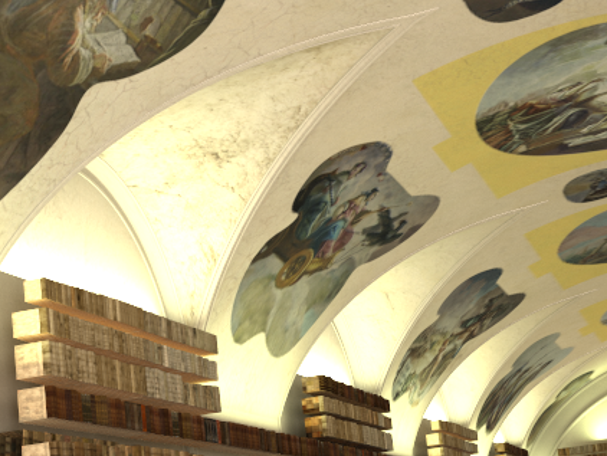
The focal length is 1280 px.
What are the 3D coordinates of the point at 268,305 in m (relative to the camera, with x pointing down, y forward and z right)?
(1.02, 16.84, -0.46)

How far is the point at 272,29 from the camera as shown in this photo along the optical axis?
40.0ft

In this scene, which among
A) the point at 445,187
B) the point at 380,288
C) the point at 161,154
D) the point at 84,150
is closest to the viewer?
the point at 84,150

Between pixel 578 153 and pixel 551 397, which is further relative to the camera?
pixel 551 397

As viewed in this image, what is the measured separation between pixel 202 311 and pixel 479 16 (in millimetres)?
4821

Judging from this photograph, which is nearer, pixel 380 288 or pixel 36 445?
pixel 36 445

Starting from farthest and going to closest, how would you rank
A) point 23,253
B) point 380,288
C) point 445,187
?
point 380,288
point 445,187
point 23,253

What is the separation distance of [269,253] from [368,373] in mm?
7251

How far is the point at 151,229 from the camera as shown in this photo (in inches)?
596

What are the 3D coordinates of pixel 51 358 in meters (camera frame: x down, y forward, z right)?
(1.16, 11.41, -2.21)

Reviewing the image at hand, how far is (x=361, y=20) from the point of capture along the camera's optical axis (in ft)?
41.9

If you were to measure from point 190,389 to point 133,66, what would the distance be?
13.7 ft

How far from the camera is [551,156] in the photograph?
18.3 meters

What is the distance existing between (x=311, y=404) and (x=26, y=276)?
23.2ft

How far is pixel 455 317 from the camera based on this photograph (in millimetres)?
23773

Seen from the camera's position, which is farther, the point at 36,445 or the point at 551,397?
the point at 551,397

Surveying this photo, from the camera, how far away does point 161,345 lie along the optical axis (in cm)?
1367

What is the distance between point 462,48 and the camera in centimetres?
1407

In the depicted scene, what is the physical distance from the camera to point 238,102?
45.2ft

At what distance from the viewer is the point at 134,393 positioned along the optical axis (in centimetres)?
1287

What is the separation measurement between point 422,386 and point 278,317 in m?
8.34

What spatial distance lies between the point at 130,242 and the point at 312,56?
3.31 m

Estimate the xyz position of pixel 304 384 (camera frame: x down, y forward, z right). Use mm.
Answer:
(2322, 18889, 6)
